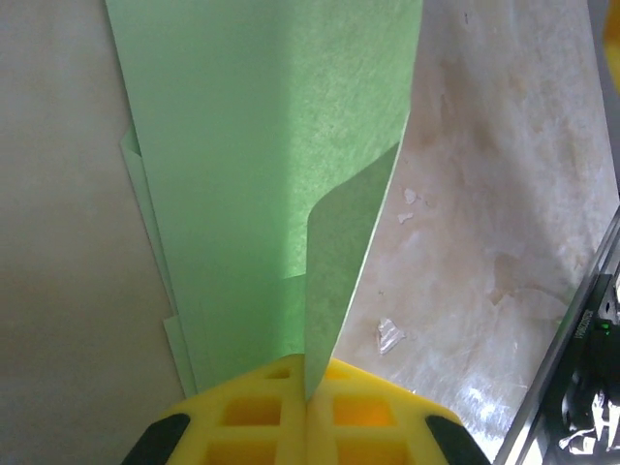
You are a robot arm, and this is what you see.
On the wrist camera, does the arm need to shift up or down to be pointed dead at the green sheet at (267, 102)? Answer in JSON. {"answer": "up"}
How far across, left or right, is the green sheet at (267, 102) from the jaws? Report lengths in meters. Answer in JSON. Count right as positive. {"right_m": -0.012}
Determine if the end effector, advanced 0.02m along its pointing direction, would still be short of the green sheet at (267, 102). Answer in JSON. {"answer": true}
